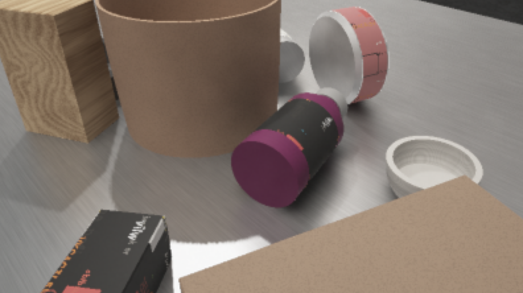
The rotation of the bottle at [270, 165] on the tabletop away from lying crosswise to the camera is 58°.
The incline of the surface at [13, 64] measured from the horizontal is 90°.
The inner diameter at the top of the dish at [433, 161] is 5.4 cm.
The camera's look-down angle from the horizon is 35°.
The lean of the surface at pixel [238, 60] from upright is 1°.
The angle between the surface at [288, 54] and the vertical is 0°.
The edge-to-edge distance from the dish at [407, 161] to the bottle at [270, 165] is 3.4 cm.
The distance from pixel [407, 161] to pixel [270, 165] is 11.3 cm.
